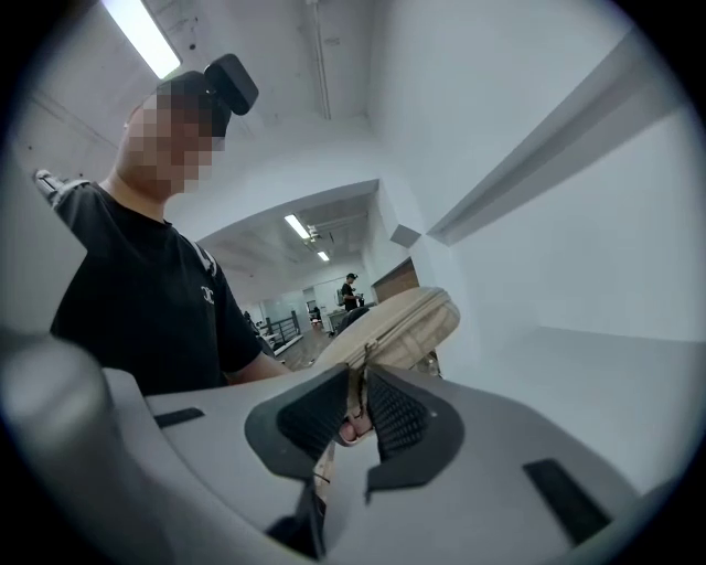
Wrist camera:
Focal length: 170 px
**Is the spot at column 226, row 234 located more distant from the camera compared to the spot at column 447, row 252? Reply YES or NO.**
YES

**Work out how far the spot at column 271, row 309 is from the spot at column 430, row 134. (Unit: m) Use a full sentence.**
From the spot at column 271, row 309 to the spot at column 430, row 134 it is 5.48 metres.

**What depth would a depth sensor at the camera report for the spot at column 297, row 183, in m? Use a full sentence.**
The camera's distance to the spot at column 297, row 183 comes out to 1.46 metres.

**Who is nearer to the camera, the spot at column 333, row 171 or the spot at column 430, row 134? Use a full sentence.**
From the camera's viewpoint, the closer of the spot at column 333, row 171 and the spot at column 430, row 134 is the spot at column 430, row 134.

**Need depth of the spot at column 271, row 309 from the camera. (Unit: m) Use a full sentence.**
The estimated depth of the spot at column 271, row 309 from the camera is 4.92 metres.

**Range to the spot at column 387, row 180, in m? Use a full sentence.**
The spot at column 387, row 180 appears at a camera distance of 1.34 metres.

